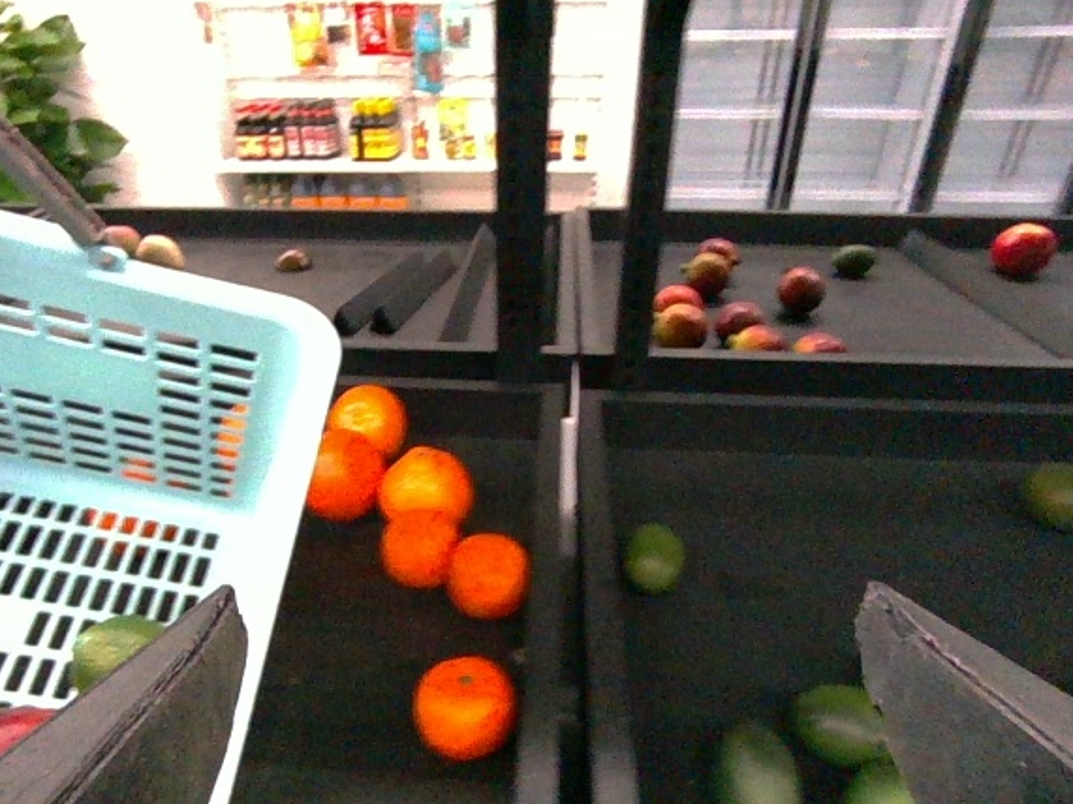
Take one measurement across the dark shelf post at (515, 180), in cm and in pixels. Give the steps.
Actual span ≈ 5.0 cm
Opposite edges: (497, 180), (546, 180)
Span in the image = 546 - 497 = 49 px
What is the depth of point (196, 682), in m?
0.09
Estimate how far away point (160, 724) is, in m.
0.08
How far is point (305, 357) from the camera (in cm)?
39.6
